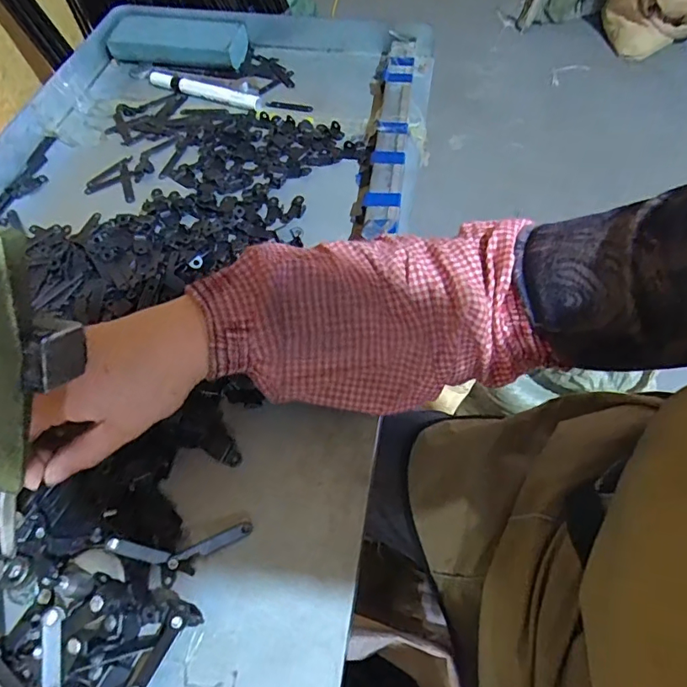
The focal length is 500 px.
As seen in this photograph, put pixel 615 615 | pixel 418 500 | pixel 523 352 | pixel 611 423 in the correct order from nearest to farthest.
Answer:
pixel 615 615
pixel 523 352
pixel 611 423
pixel 418 500

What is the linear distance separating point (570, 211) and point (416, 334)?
197.4cm

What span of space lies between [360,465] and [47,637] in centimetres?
19.5

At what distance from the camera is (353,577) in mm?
311

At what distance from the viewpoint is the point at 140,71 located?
58.3 centimetres

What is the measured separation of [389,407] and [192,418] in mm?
142

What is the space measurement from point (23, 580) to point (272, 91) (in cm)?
50.9

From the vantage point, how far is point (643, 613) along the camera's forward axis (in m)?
0.244

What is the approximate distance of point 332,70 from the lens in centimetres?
56.5

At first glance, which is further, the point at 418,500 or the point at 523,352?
the point at 418,500

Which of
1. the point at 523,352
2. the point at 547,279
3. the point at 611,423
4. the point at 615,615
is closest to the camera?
the point at 615,615

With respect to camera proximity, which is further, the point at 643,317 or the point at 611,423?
the point at 611,423

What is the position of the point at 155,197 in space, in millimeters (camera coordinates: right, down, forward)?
(-177, -139, 464)

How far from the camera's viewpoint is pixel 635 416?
0.469 metres

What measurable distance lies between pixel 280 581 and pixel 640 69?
2281 millimetres

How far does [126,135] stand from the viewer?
1.721ft

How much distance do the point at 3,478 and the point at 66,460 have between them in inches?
4.86

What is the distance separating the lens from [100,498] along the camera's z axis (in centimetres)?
33.5

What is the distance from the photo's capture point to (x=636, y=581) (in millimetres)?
254

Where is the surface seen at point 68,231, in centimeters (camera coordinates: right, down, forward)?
(-24.8, -10.2, 44.7)

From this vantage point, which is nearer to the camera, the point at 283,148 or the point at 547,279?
the point at 547,279

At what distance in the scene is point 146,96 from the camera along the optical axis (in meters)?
0.560

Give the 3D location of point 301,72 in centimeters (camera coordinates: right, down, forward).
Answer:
(-4.9, -31.7, 56.2)
